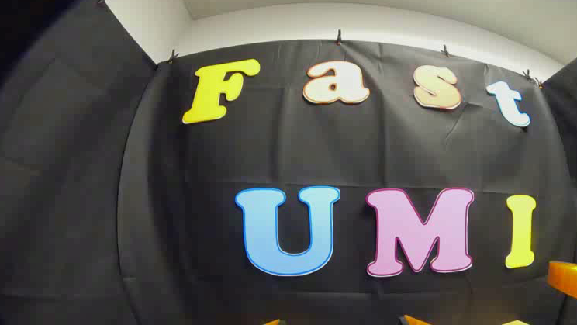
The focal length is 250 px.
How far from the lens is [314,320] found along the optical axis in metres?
0.591

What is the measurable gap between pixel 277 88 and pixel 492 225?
0.848 m

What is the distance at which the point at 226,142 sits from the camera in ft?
2.528

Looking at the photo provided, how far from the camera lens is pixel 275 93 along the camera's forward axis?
78.4cm

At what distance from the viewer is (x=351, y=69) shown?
2.496 ft

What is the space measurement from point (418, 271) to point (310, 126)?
0.585 metres

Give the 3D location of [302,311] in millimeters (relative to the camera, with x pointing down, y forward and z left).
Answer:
(489, 604, -23)

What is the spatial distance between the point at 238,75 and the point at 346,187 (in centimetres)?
57.3

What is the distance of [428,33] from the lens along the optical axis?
2.570 ft

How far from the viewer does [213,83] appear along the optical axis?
83.7 centimetres

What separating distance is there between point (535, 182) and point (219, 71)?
1.195m

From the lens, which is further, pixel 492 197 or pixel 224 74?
pixel 224 74

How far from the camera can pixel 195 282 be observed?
2.232ft

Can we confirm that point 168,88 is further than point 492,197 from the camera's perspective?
Yes

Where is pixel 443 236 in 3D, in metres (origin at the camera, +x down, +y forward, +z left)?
(0.230, 0.580, -0.443)

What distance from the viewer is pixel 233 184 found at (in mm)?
733

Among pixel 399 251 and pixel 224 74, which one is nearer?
pixel 399 251

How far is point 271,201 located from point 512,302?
2.975ft

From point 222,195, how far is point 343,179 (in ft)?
1.191

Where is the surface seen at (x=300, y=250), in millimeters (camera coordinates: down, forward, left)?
(276, 647, -28)

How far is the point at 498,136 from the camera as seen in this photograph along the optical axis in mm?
614
